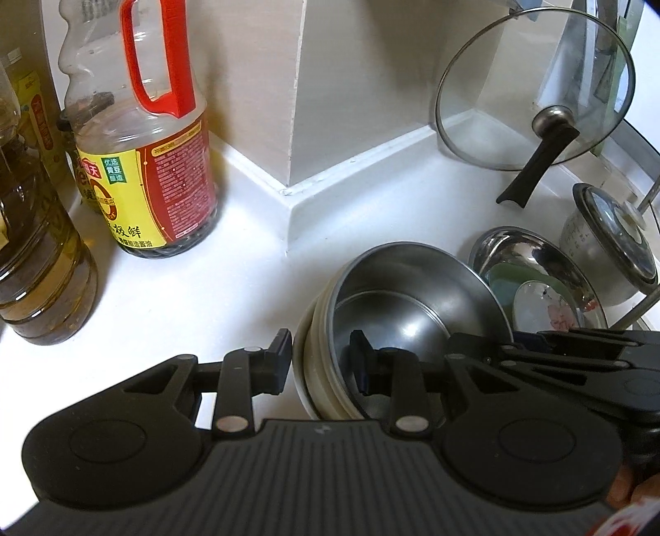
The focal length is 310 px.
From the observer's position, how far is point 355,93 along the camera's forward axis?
0.225 metres

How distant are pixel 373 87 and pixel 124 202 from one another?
22.4 centimetres

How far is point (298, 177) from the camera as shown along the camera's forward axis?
9.75 inches

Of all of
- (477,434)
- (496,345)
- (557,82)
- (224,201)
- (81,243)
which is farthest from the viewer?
(557,82)

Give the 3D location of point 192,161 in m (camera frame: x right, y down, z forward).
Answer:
(-0.097, -0.076, 0.209)

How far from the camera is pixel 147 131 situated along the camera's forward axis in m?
0.166

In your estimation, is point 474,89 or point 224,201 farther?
point 474,89

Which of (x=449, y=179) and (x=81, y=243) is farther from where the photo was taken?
(x=449, y=179)

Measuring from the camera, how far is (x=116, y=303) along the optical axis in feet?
0.732

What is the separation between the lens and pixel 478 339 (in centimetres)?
15.8

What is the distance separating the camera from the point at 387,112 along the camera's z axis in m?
0.280

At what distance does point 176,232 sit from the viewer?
239mm

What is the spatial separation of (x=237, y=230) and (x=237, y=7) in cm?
20.3

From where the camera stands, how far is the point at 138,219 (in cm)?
20.9

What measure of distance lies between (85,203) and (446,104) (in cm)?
50.0

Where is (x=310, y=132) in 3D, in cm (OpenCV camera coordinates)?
(-0.9, -9.8, 22.1)

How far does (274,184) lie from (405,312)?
0.486 feet
